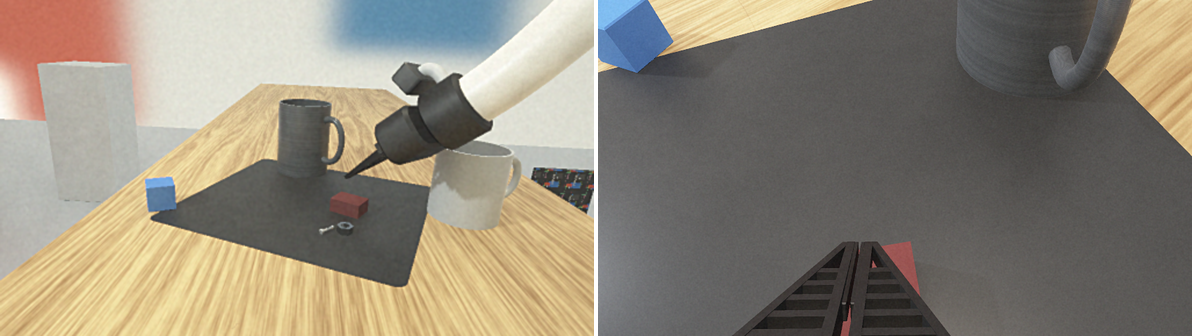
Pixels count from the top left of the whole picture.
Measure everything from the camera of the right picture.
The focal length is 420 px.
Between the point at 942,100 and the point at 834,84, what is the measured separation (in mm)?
62

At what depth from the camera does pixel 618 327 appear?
0.530 feet

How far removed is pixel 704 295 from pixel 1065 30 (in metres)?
0.187

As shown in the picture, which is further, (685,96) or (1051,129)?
(685,96)

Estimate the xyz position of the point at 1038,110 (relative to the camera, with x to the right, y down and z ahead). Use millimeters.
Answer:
(72, -29, 208)

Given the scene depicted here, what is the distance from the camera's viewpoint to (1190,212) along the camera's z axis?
0.553 feet

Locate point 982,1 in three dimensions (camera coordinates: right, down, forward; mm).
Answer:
(39, -76, 188)

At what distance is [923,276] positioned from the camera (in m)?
0.163

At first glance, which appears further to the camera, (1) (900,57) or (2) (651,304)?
(1) (900,57)

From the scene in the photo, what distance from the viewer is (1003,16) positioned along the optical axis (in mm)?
184

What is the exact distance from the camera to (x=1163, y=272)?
0.508ft

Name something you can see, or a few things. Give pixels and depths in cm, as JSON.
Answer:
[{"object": "cube", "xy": [629, 34], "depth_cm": 24.3}]

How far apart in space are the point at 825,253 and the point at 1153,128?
0.161m

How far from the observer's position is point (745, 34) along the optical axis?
0.270 m

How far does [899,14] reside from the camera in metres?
0.267

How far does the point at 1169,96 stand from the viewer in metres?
0.206

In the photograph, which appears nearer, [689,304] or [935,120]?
[689,304]

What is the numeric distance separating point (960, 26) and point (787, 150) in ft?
0.362
